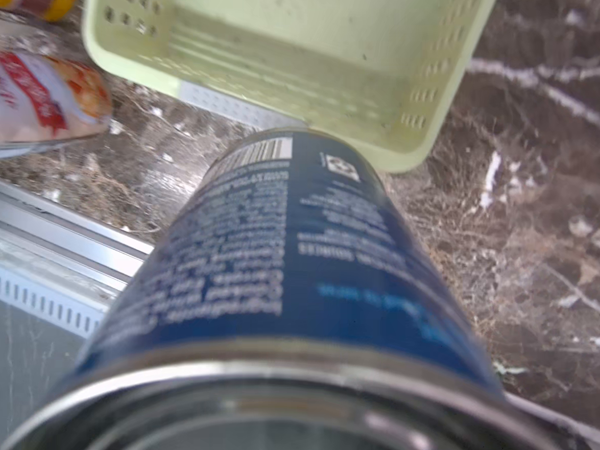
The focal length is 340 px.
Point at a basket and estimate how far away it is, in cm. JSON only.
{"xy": [310, 5], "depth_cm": 25.3}
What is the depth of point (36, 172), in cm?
33.9
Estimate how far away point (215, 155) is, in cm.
29.8
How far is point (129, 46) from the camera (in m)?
0.234
